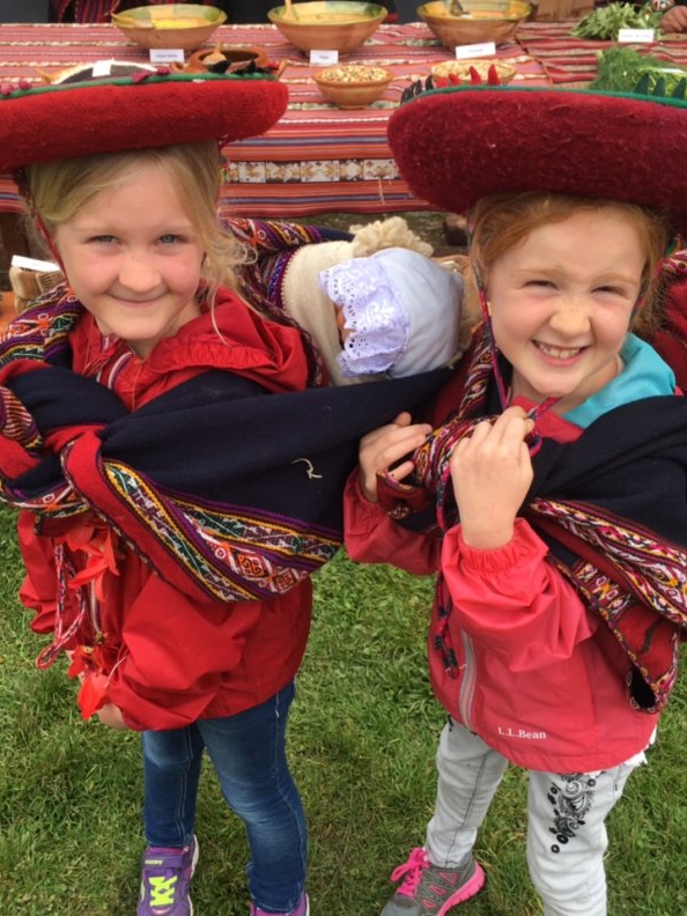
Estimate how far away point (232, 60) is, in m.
3.619
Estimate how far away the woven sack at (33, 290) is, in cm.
303.1
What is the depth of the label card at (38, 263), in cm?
301.8
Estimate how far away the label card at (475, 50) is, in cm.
408.2
